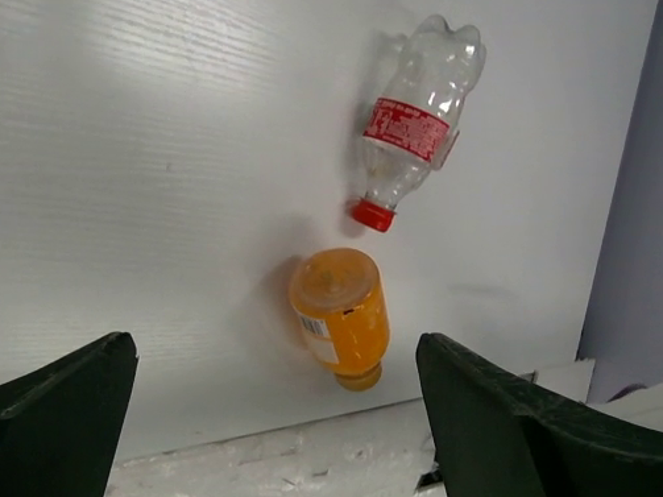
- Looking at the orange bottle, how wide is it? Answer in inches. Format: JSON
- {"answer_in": 2.2}
